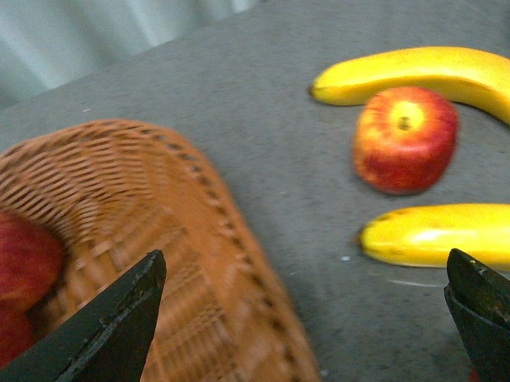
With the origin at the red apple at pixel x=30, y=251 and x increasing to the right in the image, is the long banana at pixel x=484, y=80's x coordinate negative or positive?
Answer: Positive
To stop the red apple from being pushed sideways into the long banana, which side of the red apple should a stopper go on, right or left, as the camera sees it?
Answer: Right
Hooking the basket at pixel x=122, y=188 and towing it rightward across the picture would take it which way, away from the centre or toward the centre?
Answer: Toward the centre
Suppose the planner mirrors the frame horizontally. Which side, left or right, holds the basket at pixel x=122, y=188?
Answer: Right
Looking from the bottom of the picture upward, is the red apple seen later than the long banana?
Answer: No
